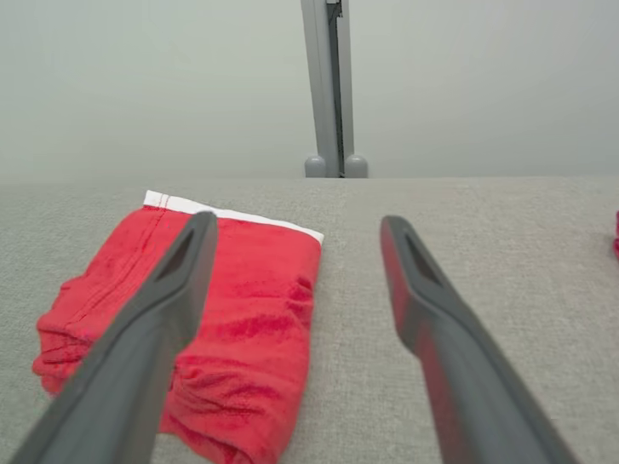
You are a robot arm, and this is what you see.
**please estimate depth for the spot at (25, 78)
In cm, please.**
74.7 centimeters

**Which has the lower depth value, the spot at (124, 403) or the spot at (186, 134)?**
the spot at (124, 403)

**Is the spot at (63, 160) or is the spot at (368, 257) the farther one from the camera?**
the spot at (63, 160)

